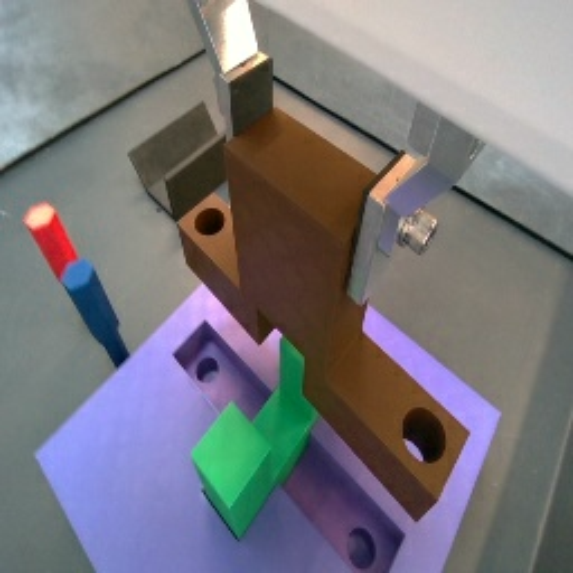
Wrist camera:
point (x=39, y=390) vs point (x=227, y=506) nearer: Point (x=227, y=506)
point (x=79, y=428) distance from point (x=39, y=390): 108mm
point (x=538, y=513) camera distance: 265mm
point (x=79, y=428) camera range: 241mm
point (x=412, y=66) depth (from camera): 66mm
